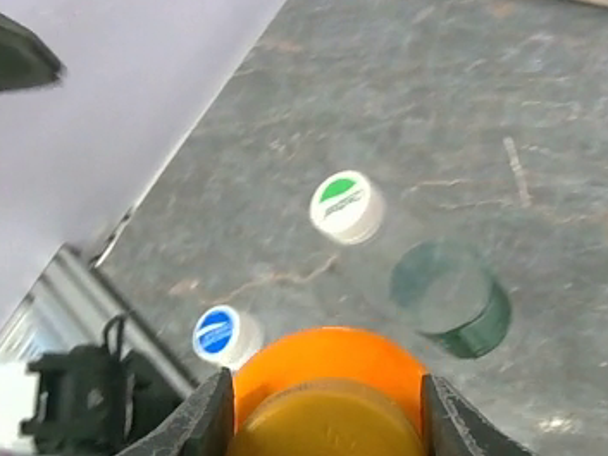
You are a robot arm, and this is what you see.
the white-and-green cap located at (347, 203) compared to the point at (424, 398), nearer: The point at (424, 398)
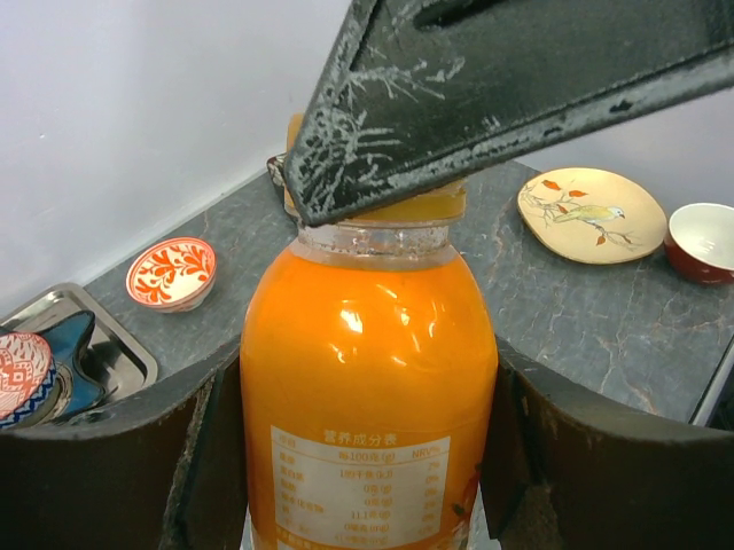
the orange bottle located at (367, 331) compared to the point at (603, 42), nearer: The point at (603, 42)
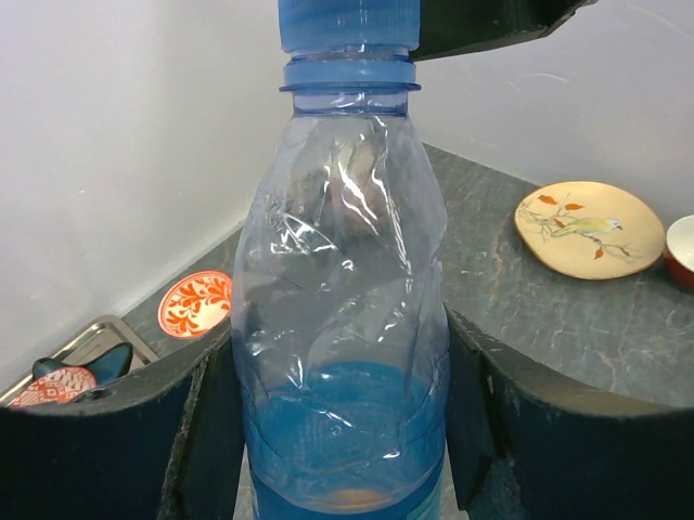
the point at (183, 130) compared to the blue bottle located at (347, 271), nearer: The blue bottle located at (347, 271)
